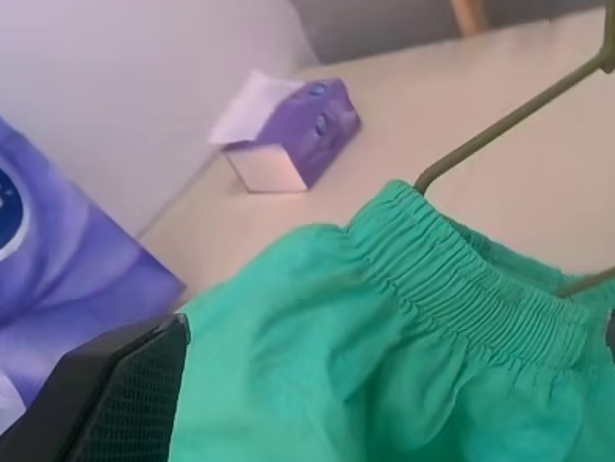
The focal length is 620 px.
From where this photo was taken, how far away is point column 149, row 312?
0.499m.

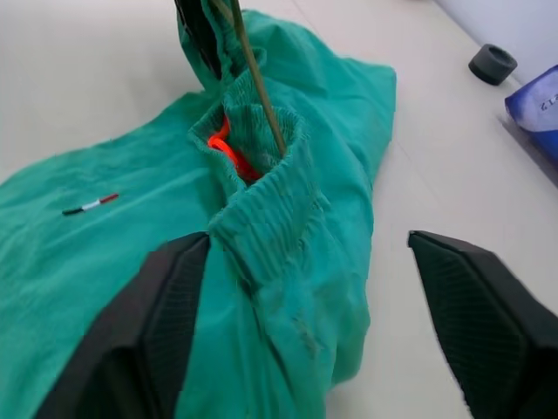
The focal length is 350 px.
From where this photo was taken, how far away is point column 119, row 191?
0.220m.

